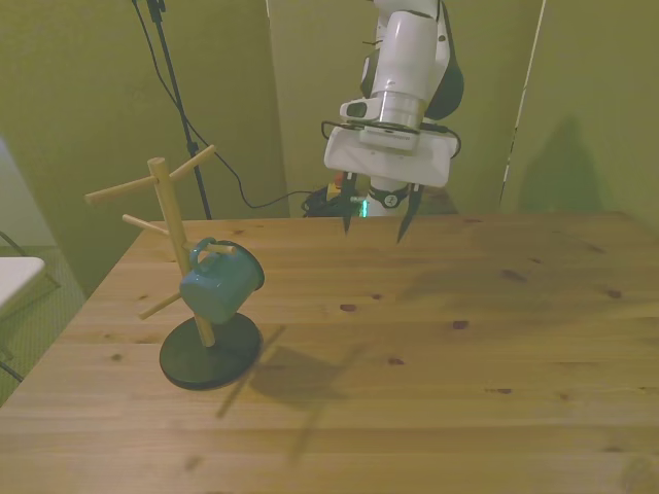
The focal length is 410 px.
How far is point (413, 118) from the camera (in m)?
0.616
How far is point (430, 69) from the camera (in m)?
0.614
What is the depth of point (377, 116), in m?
0.620
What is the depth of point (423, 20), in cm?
59.8
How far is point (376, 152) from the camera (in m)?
0.647
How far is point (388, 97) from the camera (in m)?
0.612
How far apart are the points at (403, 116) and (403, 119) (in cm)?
0.4
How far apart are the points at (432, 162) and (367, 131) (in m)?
0.113
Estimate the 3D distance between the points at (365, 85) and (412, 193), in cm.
20.7
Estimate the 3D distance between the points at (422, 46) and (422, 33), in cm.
1.9
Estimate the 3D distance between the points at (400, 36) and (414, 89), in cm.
7.9
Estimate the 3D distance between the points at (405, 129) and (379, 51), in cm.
14.2
